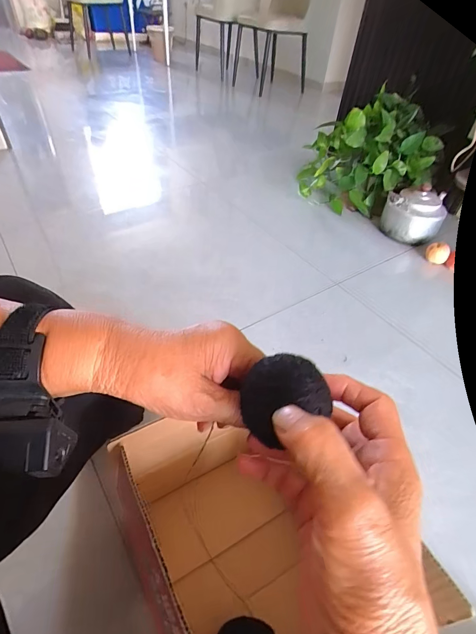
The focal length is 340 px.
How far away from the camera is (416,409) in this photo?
0.754m

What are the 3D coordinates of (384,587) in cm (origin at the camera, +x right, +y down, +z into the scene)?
(5.5, 10.2, 12.8)

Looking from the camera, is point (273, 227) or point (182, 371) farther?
point (273, 227)

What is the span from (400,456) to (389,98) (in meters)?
1.566

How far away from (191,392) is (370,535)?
4.52 inches

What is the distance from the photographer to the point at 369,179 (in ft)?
4.431

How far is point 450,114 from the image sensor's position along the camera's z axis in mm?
1396

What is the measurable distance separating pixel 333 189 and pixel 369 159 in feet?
0.599

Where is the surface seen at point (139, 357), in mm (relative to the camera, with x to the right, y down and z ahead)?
(-61, 25, 210)

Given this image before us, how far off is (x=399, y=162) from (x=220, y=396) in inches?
53.34

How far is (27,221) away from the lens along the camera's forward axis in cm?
188.6

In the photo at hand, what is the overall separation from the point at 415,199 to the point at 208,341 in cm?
121.8

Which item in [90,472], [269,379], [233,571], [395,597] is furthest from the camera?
[90,472]

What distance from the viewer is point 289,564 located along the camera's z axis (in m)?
0.533

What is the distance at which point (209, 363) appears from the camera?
0.218m

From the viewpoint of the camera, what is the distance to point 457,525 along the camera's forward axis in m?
0.600

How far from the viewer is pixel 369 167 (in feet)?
4.332

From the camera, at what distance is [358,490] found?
141 millimetres

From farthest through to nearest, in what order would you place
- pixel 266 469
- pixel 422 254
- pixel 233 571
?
pixel 422 254, pixel 233 571, pixel 266 469

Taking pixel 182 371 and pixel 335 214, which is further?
pixel 335 214

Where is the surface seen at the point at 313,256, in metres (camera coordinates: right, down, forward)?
(0.314, -0.249, 1.412)

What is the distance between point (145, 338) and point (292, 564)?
1.662ft

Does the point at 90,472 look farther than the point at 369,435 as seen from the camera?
Yes
